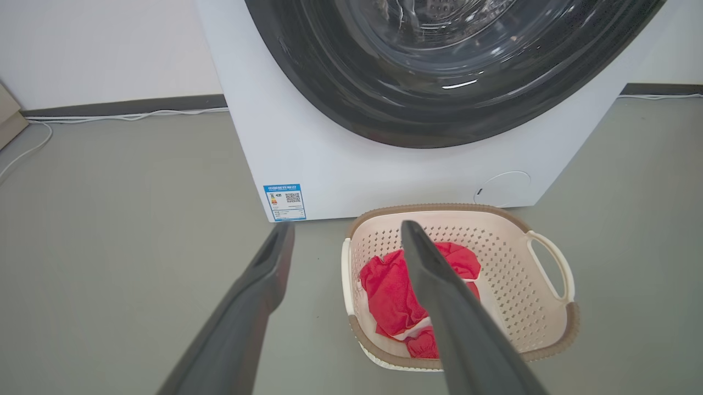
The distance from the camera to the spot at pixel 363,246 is 45.4 cm.
